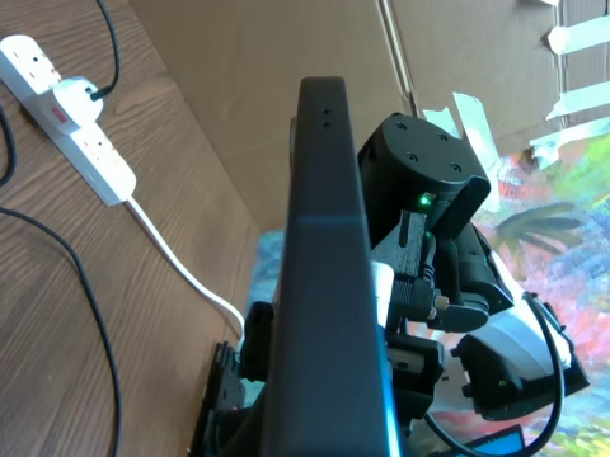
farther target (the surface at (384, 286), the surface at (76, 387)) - The surface at (76, 387).
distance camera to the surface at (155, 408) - 50.9 centimeters.
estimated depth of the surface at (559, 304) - 120.3 centimeters.
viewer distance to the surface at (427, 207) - 21.8 centimeters.
